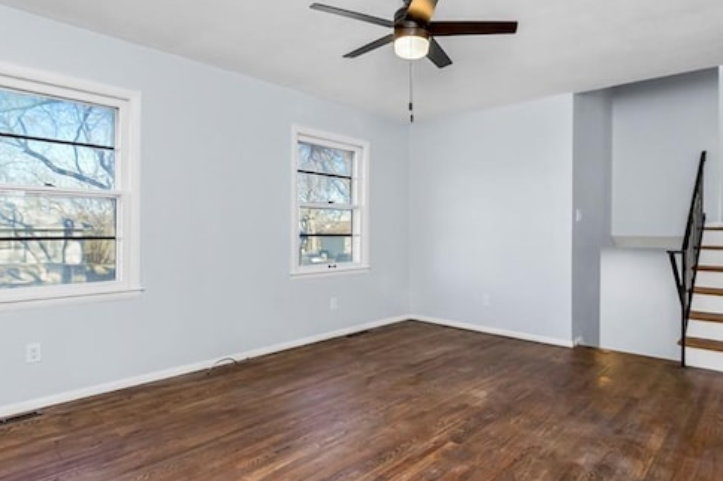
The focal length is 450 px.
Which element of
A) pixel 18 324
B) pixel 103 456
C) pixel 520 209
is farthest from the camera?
pixel 520 209

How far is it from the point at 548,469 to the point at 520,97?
12.1 feet

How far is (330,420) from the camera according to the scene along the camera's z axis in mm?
2973

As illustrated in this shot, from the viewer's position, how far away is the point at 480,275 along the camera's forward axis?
5.31 metres

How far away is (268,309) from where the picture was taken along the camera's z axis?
454cm

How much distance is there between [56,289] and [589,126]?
17.2 feet

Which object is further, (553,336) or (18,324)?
(553,336)

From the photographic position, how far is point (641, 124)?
5452 mm

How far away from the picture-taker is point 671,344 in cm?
445

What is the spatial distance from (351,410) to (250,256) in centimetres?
189

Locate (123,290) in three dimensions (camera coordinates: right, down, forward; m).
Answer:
(-1.79, 0.37, 3.61)

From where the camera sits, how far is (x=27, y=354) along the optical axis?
322cm

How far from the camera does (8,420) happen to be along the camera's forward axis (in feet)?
10.1

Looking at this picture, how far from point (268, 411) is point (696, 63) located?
4342 mm

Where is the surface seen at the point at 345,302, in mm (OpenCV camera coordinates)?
(-161, 712, 5275)

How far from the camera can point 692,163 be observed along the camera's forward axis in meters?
5.12

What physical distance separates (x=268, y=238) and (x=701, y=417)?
3.76m

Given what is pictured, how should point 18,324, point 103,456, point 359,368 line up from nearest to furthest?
1. point 103,456
2. point 18,324
3. point 359,368

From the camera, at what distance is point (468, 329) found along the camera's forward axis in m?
5.39

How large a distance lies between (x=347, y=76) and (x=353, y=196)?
5.37 feet

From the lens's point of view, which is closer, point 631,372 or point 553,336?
point 631,372

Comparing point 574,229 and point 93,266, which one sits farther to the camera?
point 574,229

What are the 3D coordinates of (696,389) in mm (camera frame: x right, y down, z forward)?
(2580, 1142, 3284)
